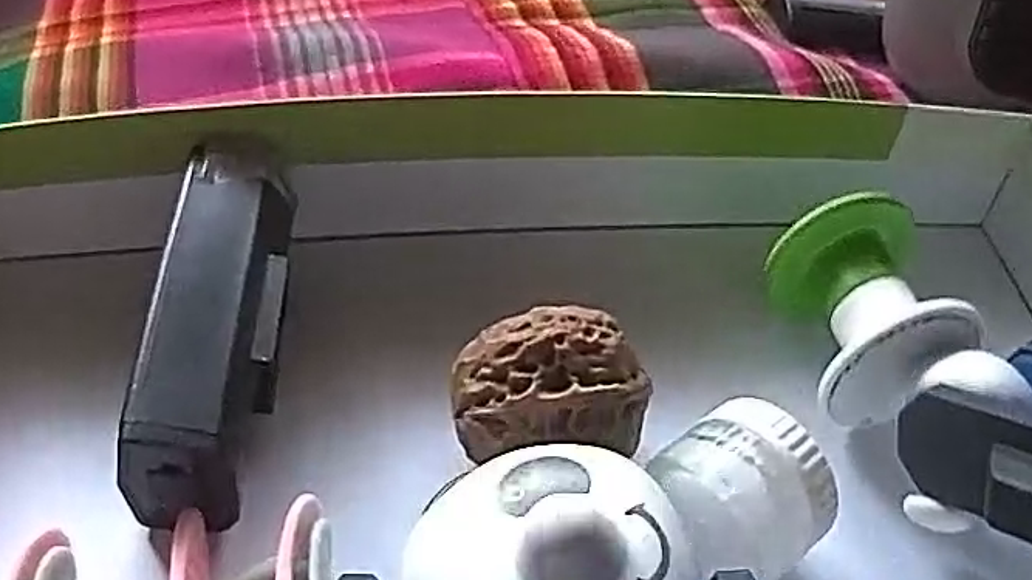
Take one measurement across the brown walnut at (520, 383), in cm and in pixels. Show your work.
Physical span ≈ 3.2 cm
Edge pixels: (447, 388), (649, 376)
Apparent span = sqrt((649 - 447)^2 + (388 - 376)^2) = 202 px
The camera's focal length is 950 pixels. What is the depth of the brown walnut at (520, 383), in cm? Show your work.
Distance = focal length * physical span / apparent span = 950 * 3.2 / 202 = 15.0 cm
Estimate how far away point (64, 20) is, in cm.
24.1
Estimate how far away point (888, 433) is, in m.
0.172
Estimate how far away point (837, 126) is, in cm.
18.5
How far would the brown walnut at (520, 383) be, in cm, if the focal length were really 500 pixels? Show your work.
Distance = focal length * physical span / apparent span = 500 * 3.2 / 202 = 7.9 cm
